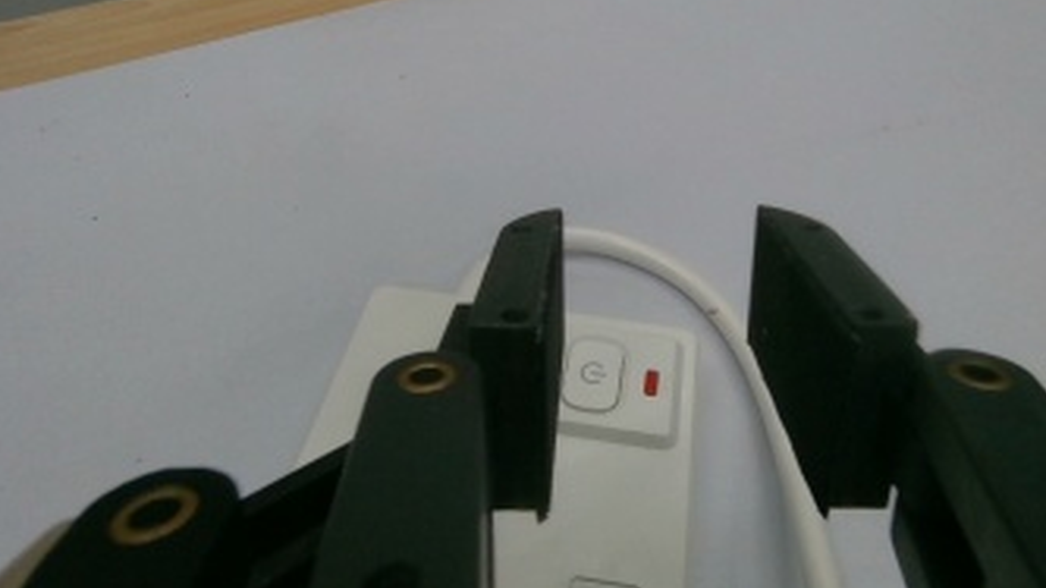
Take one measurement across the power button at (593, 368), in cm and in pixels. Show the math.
Real size ≈ 1.7 cm
Opposite edges: (588, 411), (597, 342)
Apparent size = √((597 − 588)² + (411 − 342)²) = 70 px
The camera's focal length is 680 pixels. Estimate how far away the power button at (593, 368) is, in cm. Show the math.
Distance from the camera = focal length × real size ÷ apparent size = 680 × 1.7 ÷ 70 = 16.5 cm
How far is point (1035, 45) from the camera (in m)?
0.30
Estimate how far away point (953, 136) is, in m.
0.26
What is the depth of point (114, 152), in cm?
24.4
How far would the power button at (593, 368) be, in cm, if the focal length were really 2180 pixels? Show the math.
Distance from the camera = focal length × real size ÷ apparent size = 2180 × 1.7 ÷ 70 = 52.9 cm
